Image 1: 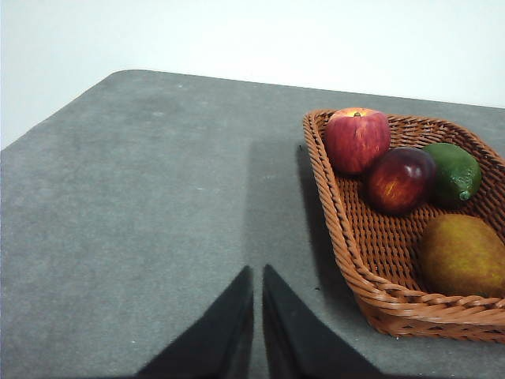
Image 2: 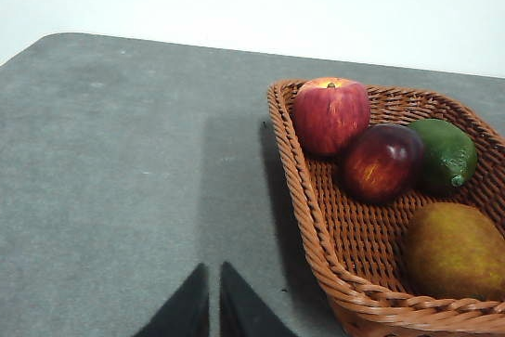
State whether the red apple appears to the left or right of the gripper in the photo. Right.
